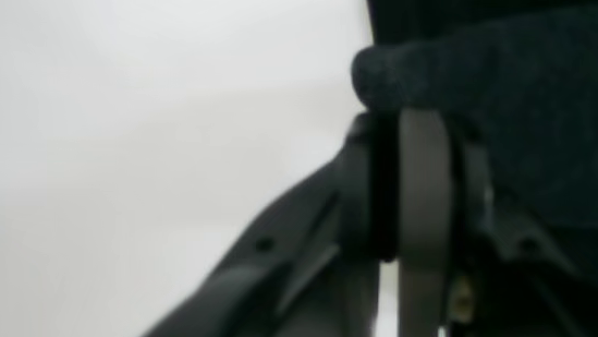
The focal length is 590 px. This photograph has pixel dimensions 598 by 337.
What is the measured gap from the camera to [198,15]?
0.214 metres

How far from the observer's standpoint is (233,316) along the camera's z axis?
0.241 feet

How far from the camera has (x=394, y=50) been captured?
187mm

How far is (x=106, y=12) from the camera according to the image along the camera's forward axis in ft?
0.747

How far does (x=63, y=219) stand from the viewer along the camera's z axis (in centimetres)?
23.7

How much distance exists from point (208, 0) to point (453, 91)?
92mm

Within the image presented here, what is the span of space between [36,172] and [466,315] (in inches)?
7.62

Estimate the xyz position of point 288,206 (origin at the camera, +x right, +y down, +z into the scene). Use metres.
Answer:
(-0.001, 0.006, 0.099)

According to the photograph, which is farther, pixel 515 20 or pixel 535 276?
pixel 515 20

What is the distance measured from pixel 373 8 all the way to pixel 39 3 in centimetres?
12.6

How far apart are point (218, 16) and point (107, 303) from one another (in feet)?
0.366

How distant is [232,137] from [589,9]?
12.3cm

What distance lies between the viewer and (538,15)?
17.1cm

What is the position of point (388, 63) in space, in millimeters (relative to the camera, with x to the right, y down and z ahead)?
(29, -33, 187)

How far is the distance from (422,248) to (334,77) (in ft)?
0.380

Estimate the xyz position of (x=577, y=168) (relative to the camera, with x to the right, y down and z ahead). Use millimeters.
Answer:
(81, 0, 162)

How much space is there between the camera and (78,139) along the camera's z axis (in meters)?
0.233

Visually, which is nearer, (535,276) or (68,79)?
(535,276)

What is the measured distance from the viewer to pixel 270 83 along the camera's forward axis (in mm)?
206

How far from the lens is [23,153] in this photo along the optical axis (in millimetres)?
243
